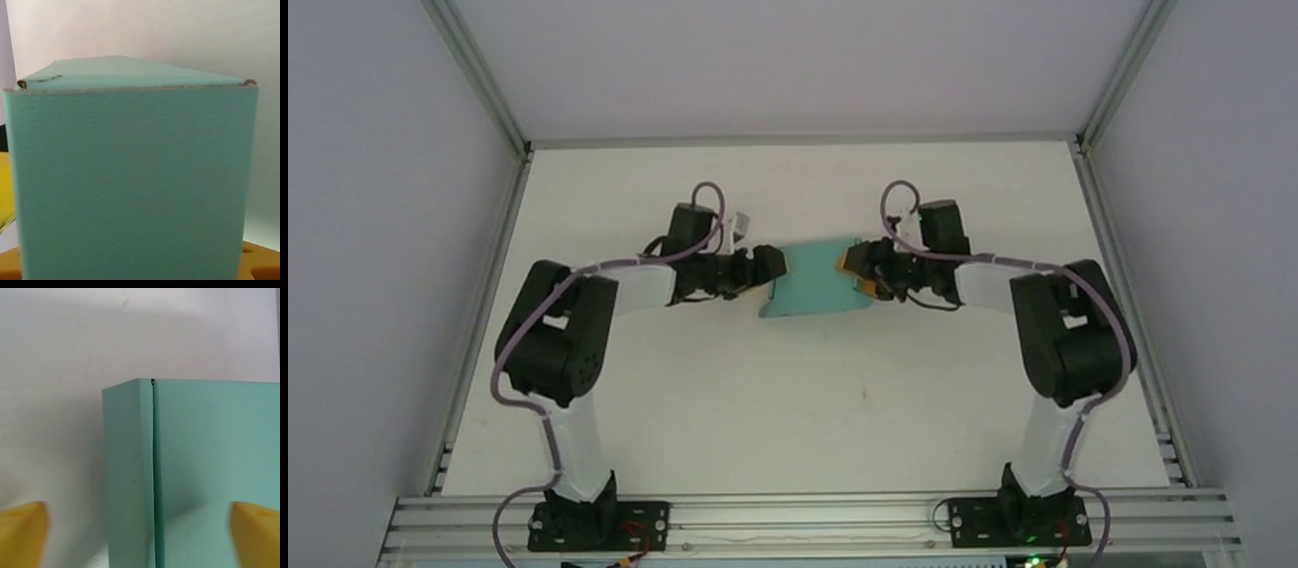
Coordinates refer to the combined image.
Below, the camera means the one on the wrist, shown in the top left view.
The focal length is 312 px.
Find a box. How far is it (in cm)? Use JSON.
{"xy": [131, 183], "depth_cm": 5.6}
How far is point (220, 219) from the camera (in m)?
0.06
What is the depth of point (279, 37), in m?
0.11
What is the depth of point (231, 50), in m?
0.13
